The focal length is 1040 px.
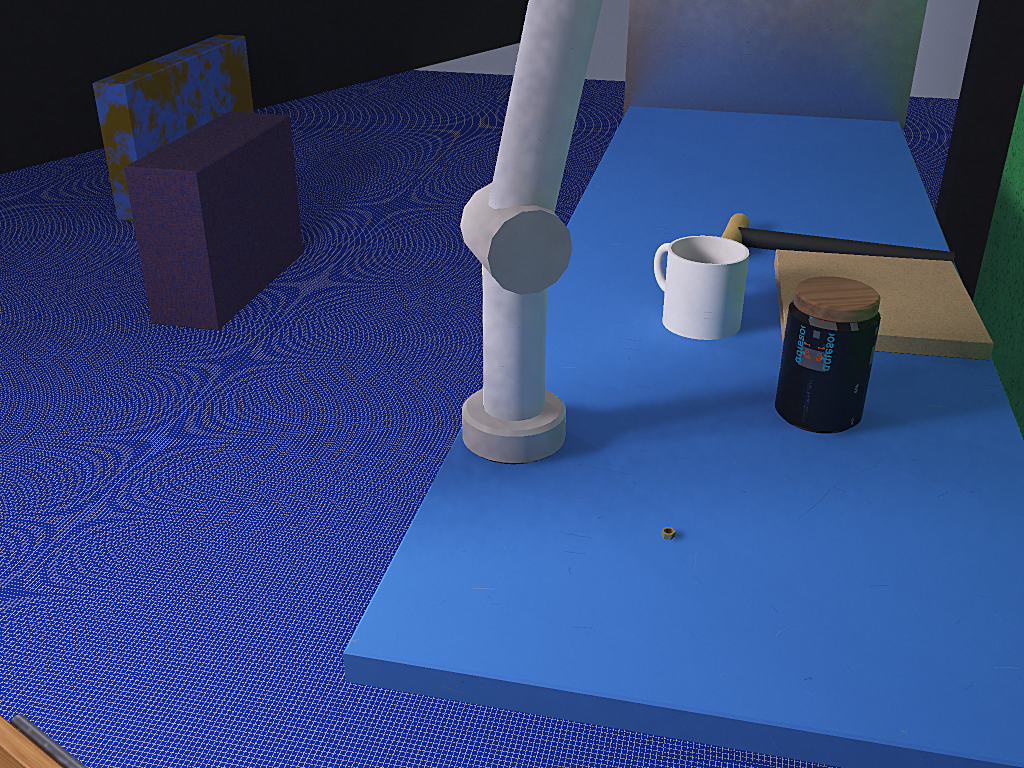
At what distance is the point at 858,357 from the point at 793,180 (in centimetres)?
79.0

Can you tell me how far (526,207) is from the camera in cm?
82.3

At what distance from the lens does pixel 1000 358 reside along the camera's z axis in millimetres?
1861

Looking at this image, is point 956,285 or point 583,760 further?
point 583,760

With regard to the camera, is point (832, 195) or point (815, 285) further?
point (832, 195)

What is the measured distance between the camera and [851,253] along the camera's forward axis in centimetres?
133.6

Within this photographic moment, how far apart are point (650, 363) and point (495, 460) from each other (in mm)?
253

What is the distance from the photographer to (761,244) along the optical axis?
1.370 meters

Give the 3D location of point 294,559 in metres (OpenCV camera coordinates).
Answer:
(-0.412, 0.333, 1.975)

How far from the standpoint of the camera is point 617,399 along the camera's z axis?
102.4 cm

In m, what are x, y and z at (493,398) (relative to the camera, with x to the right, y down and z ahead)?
(-0.016, 0.013, 0.915)

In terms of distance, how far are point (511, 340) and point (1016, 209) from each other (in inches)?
53.69

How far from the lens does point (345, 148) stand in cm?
442.1

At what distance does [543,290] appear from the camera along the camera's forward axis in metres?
0.874

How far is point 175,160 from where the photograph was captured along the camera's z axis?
2.720 meters

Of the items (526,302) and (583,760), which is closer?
(526,302)

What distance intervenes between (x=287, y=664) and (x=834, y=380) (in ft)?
3.726
